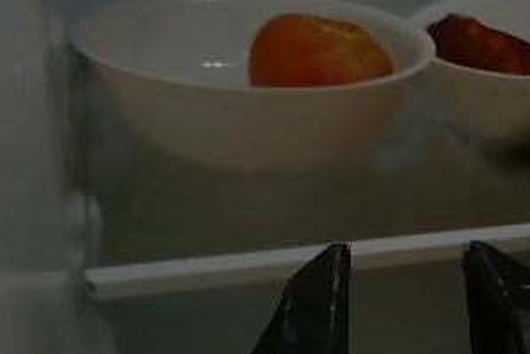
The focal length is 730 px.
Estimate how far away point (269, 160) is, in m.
0.301
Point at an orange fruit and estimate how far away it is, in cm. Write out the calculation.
Position in the image: (317, 48)
Endpoints: (249, 50), (383, 50)
Size in pixels = 383 - 249 = 134 px
True size ≈ 5.9 cm
Distance from the camera = focal length · true size / size in pixels = 730 · 5.9 / 134 = 32.1 cm
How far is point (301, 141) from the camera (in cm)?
29.6
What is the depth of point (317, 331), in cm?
8.2
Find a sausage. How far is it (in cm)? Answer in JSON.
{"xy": [495, 50], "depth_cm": 37.9}
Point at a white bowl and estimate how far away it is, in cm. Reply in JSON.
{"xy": [237, 125], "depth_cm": 28.1}
